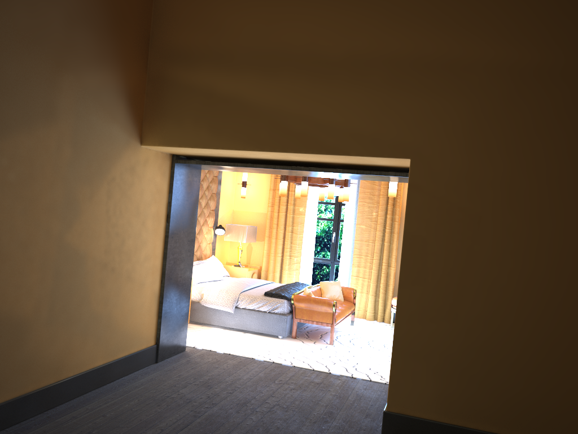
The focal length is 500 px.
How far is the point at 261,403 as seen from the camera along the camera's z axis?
4.42m

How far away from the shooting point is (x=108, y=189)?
4.33 m

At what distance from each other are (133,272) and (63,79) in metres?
1.86

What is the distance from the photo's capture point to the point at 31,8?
3401mm

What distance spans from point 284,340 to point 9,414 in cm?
371

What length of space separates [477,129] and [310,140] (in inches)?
51.7

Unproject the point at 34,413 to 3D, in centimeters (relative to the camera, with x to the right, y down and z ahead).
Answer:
(-190, 139, 374)

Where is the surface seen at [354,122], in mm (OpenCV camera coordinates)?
(536, -852, 4081)

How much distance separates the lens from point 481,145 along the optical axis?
12.4ft

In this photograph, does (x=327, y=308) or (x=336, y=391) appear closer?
(x=336, y=391)

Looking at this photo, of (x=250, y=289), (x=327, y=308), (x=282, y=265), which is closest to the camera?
(x=327, y=308)

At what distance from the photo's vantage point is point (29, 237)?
3.56 meters

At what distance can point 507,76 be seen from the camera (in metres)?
3.73

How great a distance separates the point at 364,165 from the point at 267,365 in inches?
97.1

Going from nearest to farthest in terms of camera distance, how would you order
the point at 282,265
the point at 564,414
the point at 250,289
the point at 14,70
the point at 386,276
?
1. the point at 14,70
2. the point at 564,414
3. the point at 250,289
4. the point at 386,276
5. the point at 282,265

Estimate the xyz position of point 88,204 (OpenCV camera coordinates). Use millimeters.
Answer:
(-1646, -191, 4117)

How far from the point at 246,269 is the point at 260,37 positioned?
16.7 ft

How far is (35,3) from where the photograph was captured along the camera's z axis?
343cm

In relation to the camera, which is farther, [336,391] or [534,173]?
[336,391]

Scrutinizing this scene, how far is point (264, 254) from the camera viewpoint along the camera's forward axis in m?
9.23

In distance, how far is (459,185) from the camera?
3.83 metres

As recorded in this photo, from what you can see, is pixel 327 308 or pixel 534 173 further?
pixel 327 308

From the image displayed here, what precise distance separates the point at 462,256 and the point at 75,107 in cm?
319
